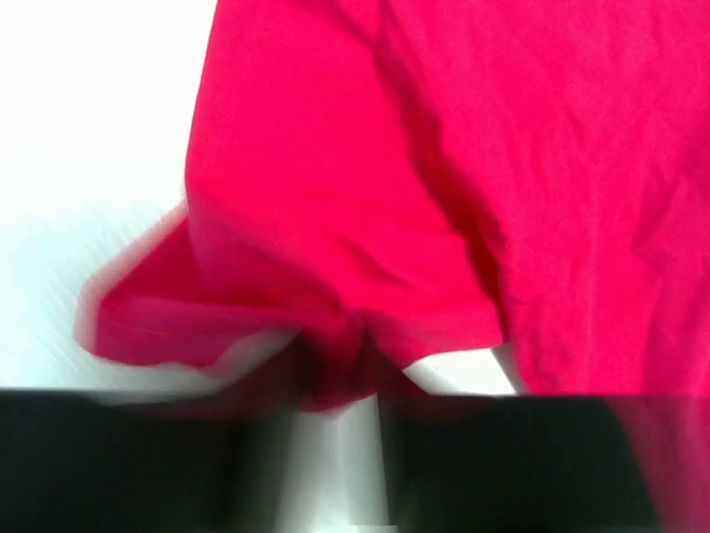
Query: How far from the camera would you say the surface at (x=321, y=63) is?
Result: about 0.155 meters
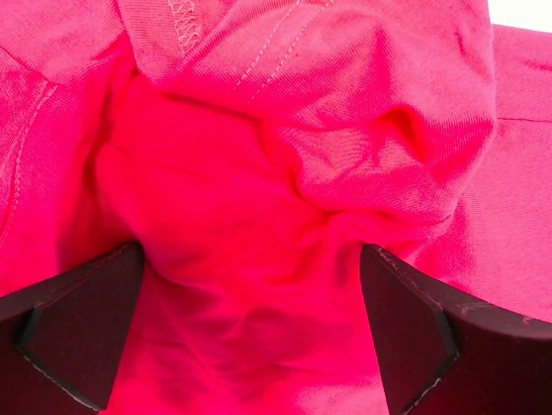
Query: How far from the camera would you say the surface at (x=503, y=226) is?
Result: about 0.152 meters
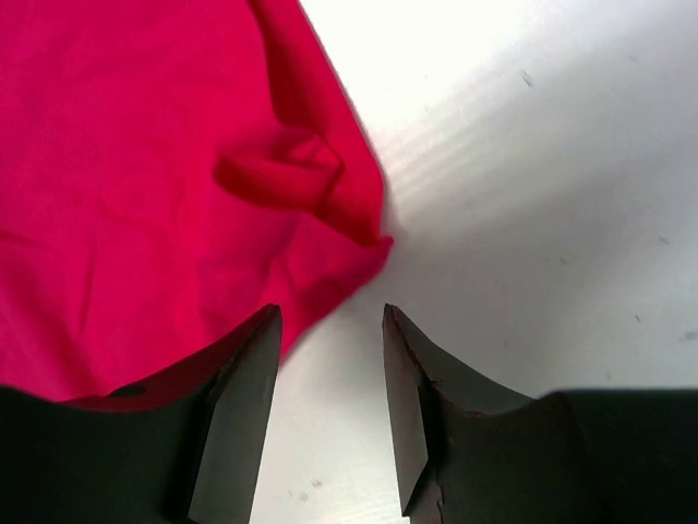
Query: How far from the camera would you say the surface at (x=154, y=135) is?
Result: about 0.161 meters
